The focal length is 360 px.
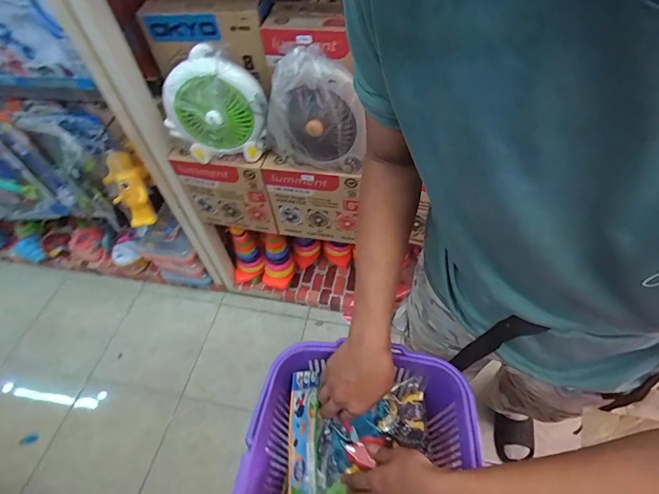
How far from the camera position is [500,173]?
268mm

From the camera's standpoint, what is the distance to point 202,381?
139.6 centimetres

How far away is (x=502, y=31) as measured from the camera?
21.1 centimetres

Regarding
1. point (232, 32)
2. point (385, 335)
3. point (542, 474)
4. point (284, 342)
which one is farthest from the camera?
point (284, 342)

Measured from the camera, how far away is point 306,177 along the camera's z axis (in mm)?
934

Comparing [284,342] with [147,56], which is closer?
[147,56]

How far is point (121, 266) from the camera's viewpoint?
1.532m

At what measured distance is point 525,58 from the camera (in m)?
0.208

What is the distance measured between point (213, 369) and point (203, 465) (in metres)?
0.337

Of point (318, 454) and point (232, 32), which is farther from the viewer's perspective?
point (232, 32)

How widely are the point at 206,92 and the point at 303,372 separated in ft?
2.121

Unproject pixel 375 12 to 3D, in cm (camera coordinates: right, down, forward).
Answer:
(3.3, -16.5, 25.1)

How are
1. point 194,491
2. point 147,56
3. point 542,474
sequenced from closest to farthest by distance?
1. point 542,474
2. point 147,56
3. point 194,491

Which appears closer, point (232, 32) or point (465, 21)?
point (465, 21)

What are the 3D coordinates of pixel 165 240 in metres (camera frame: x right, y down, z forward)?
(-0.638, -0.025, 1.393)

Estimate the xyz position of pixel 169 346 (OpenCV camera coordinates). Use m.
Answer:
(-0.664, 0.414, 1.483)

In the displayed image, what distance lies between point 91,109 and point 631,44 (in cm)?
123.3

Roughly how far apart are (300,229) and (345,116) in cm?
42.5

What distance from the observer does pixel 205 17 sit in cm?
81.8

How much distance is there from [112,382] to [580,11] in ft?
5.429

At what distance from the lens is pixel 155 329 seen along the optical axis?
152.9 cm

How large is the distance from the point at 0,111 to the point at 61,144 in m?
0.161

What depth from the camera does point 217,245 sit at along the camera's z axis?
4.349 ft
